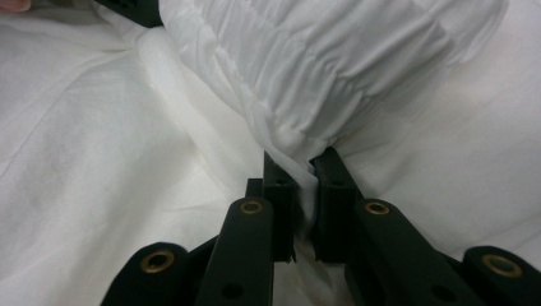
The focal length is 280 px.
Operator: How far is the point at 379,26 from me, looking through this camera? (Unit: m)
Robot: I'd say 0.08 meters.
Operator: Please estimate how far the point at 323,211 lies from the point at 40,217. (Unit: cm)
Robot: approx 12 centimeters
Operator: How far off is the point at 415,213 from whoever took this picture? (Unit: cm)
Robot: Somewhere near 11 centimeters.
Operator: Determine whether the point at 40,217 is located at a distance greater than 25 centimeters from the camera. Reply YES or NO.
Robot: NO.
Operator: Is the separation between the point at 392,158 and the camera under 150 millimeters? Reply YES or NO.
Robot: YES.
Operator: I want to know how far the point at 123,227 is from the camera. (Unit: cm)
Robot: The point at 123,227 sits about 12 centimeters away.
